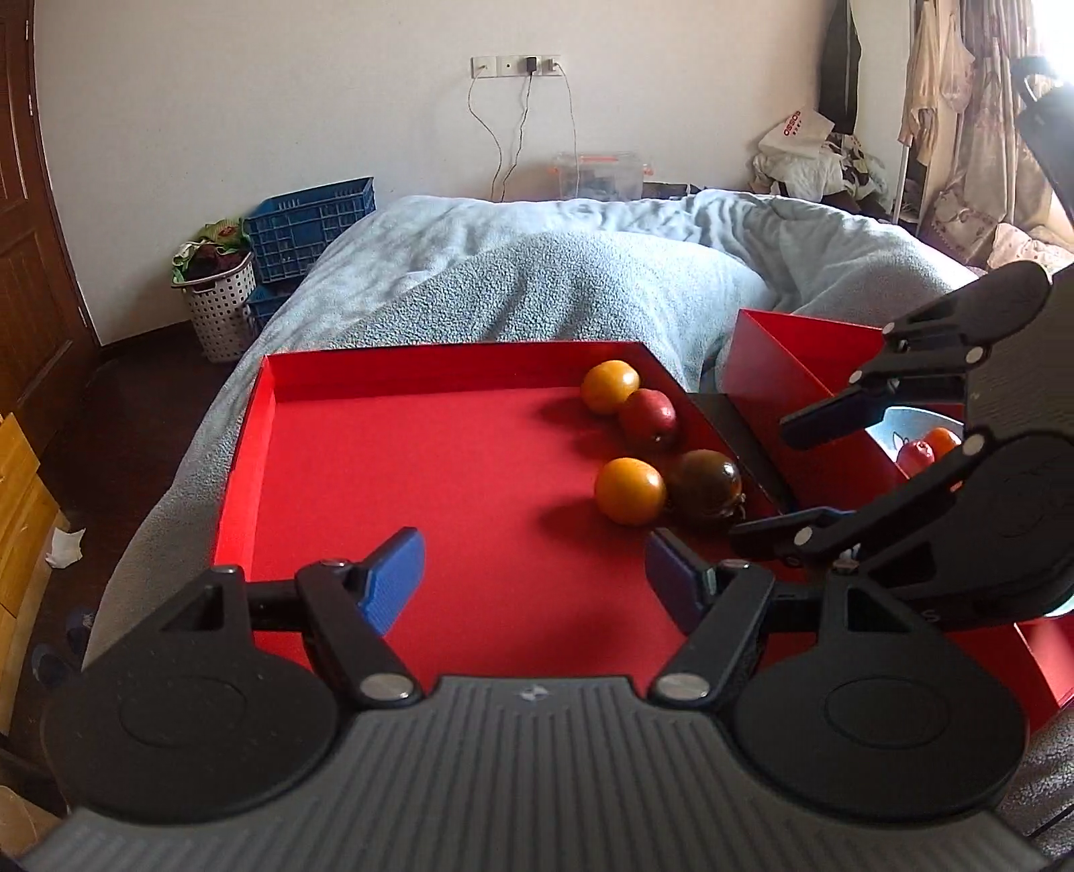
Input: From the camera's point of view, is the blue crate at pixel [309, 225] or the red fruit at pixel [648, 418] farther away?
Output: blue crate
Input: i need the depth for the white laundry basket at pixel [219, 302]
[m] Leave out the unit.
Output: 1.429
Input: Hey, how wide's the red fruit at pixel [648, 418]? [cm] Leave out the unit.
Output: 3.2
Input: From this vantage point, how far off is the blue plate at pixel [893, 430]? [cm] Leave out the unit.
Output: 29.3
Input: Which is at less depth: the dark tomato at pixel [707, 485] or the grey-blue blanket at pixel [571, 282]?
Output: dark tomato
